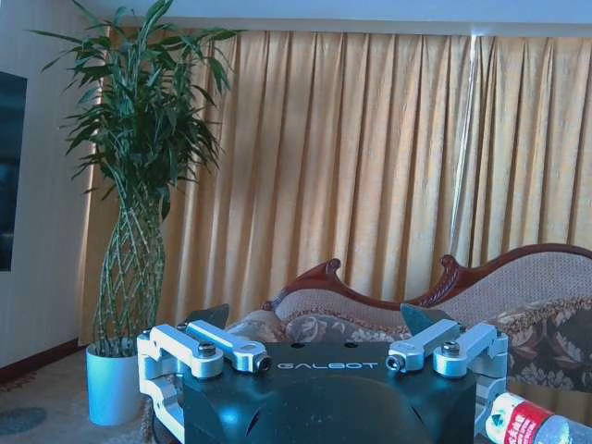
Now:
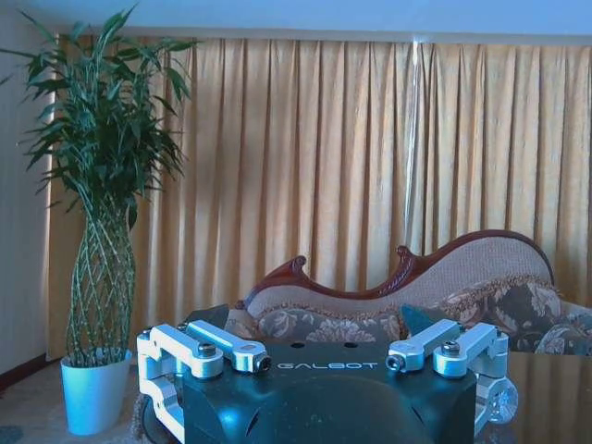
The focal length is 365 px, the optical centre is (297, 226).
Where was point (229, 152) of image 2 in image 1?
[268, 147]
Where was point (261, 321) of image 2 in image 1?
[288, 325]
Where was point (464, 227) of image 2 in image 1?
[519, 239]
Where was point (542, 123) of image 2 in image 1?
out of view
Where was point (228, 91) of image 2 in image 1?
[270, 84]
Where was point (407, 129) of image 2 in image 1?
[459, 129]
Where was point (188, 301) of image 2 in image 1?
[217, 298]
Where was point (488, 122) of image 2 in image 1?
[554, 124]
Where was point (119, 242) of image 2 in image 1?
[151, 233]
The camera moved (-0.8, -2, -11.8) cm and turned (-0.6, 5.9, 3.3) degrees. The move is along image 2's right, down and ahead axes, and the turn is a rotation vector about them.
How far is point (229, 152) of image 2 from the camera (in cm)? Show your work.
Same point in image 1: (268, 147)
Lens distortion: small
Corrected for the turn = (268, 147) rotated by (0.6, -5.9, -3.3) degrees = (225, 145)
Disparity in y = 145 − 152 = -7 px, too small to triangulate
Estimated depth ≈ 253.4 cm
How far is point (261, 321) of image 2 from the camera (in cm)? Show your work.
Same point in image 1: (288, 325)
Lens distortion: small
Corrected for the turn = (288, 325) rotated by (0.6, -5.9, -3.3) degrees = (256, 323)
Disparity in x = 256 − 261 = -5 px, too small to triangulate
Estimated depth ≈ 172.0 cm
